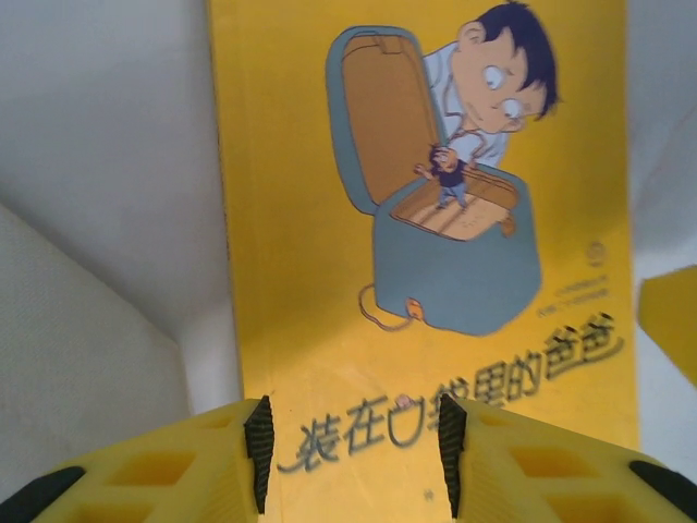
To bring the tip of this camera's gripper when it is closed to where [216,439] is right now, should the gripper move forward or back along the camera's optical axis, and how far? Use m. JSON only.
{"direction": "back", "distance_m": 0.021}

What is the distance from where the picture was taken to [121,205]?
113 millimetres

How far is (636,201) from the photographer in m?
0.180

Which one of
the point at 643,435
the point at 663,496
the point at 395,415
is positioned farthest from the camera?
the point at 643,435

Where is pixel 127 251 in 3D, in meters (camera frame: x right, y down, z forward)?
(-0.060, -0.002, 0.115)

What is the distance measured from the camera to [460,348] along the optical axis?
149 millimetres

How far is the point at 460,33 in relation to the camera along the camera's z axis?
0.138m

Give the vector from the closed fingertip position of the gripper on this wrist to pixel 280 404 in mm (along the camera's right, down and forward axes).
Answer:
(-22, 9, 35)

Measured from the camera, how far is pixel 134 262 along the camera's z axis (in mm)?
115

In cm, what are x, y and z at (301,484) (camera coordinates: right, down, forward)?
(-1.5, 7.1, 13.4)

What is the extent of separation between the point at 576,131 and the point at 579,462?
131mm

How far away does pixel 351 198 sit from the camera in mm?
131

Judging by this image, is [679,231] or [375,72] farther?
[679,231]

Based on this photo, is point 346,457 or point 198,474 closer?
point 198,474

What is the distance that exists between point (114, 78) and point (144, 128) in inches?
0.54

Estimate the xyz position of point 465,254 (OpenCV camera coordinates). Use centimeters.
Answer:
(4.0, -0.2, 14.7)

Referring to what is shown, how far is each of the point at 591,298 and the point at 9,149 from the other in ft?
0.637

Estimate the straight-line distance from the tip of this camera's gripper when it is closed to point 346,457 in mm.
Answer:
53

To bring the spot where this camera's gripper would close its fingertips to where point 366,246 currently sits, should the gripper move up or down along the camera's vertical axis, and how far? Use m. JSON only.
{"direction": "up", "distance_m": 0.039}

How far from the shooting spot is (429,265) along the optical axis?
0.142 m

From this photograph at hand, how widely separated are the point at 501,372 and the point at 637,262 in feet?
0.275

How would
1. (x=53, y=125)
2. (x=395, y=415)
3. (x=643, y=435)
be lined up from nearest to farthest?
(x=53, y=125)
(x=395, y=415)
(x=643, y=435)

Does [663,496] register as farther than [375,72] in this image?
No

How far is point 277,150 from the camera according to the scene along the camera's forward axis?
122mm

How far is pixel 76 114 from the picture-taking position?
108mm

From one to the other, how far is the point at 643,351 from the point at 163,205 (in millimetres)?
200

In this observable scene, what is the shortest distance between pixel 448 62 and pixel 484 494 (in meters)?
0.123
